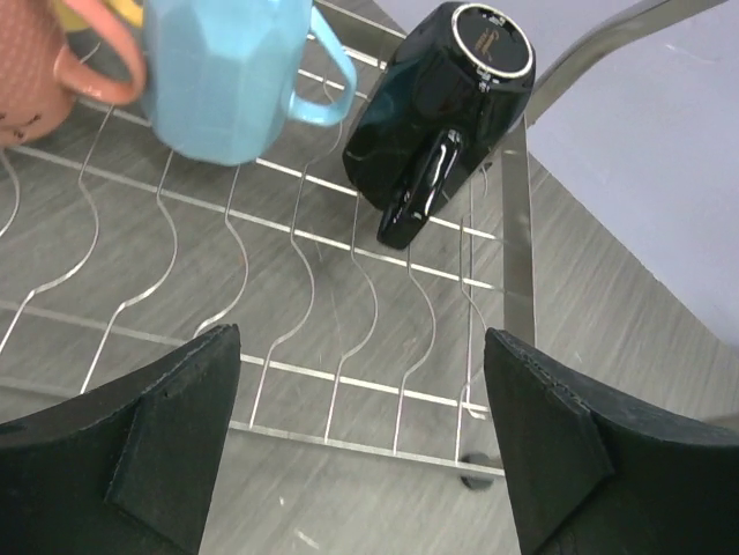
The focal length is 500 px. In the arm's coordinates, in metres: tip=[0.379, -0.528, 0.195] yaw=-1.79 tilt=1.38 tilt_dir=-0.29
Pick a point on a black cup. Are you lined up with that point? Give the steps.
Black cup: at (446, 104)
Where the gripper would land if lowered straight down: (258, 441)
Error right in the image: about 0.051 m
Error up in the image: about 0.140 m
Image right, in the arm's axes = (cos(yaw), sin(yaw)) = (cos(-1.79), sin(-1.79)) = (-0.217, -0.976)
Image up, in the arm's axes = (-sin(yaw), cos(yaw)) = (0.976, -0.217)
Move = error right * image right + error up * image up = 0.051 * (-0.217, -0.976) + 0.140 * (0.976, -0.217) = (0.126, -0.080) m
Target = tip + move = (0.379, -0.528) + (0.126, -0.080) = (0.505, -0.608) m
Length of the move = sqrt(0.126^2 + (-0.080)^2) = 0.149 m
Lined up (within 0.02 m)? 0.149 >= 0.02, so no
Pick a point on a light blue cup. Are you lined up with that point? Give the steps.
Light blue cup: at (224, 45)
Where the gripper would land if lowered straight down: (258, 441)
Error right in the image: about -0.057 m
Error up in the image: about 0.139 m
Image right, in the arm's axes = (cos(yaw), sin(yaw)) = (cos(-1.79), sin(-1.79)) = (-0.217, -0.976)
Image up, in the arm's axes = (-sin(yaw), cos(yaw)) = (0.976, -0.217)
Move = error right * image right + error up * image up = -0.057 * (-0.217, -0.976) + 0.139 * (0.976, -0.217) = (0.148, 0.025) m
Target = tip + move = (0.379, -0.528) + (0.148, 0.025) = (0.527, -0.503) m
Length of the move = sqrt(0.148^2 + 0.025^2) = 0.150 m
Lined up (within 0.02 m)? 0.150 >= 0.02, so no
